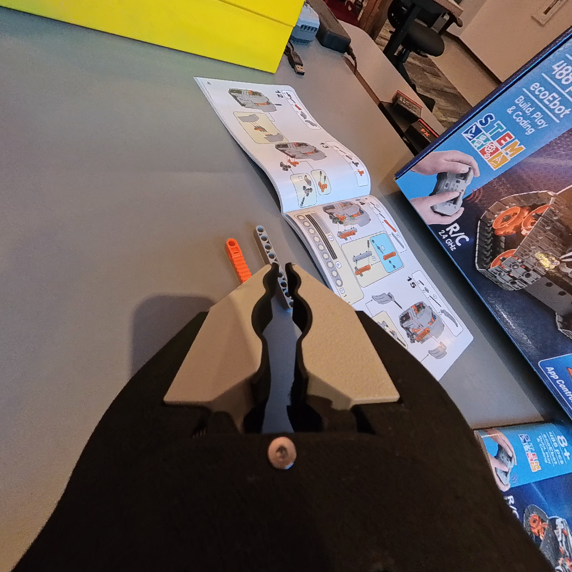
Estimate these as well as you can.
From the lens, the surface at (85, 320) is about 13 cm away.
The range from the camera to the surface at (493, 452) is 18 cm.
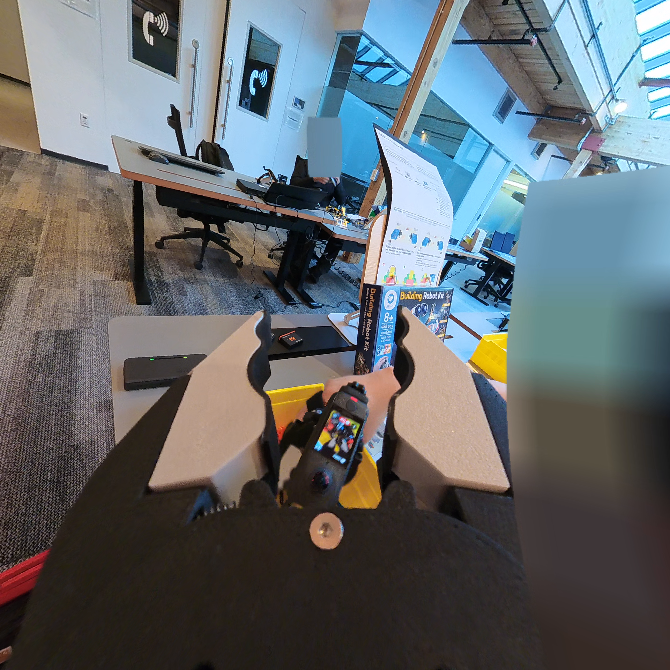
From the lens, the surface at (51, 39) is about 267 cm away.
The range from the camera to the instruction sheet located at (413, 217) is 70 cm.
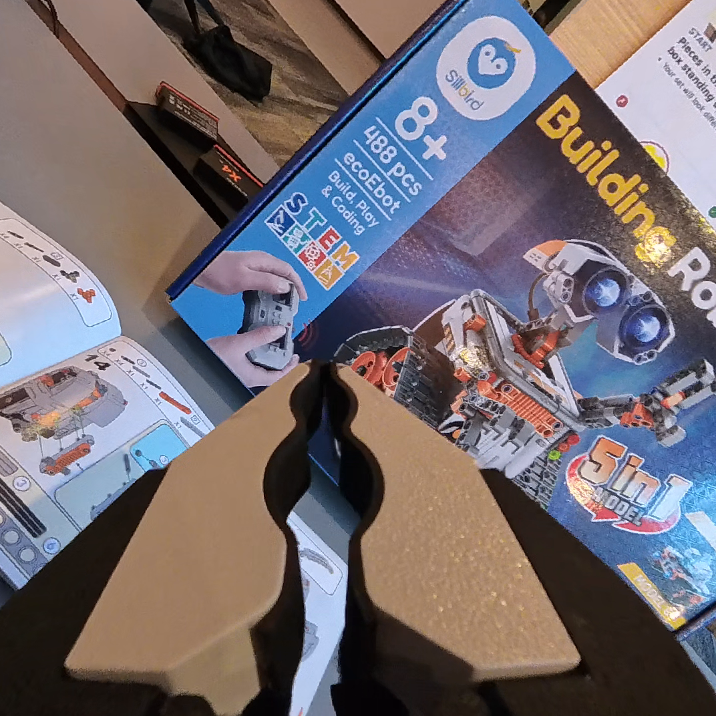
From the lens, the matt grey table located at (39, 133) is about 34 cm away.
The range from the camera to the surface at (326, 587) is 26 cm.
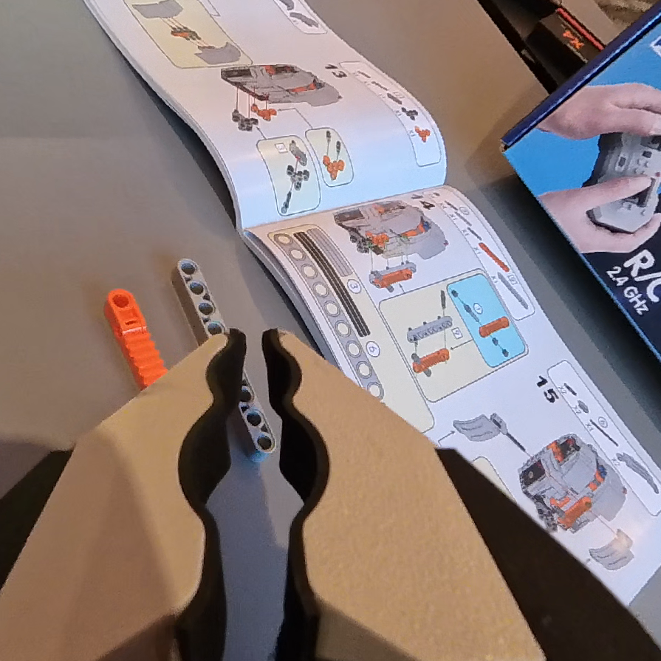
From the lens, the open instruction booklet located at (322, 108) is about 27 cm away.
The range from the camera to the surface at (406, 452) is 10 cm.
